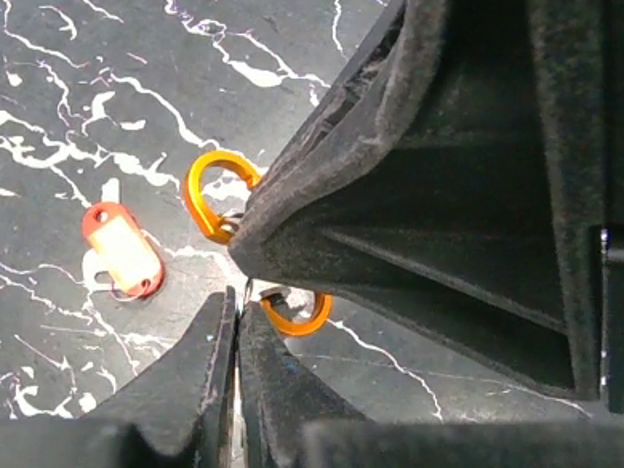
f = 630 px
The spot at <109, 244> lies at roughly 0.272m from the camera.
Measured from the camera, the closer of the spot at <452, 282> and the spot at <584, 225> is the spot at <584, 225>.
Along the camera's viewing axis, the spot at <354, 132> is 0.090m out.
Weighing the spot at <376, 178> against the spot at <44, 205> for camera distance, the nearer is the spot at <376, 178>.
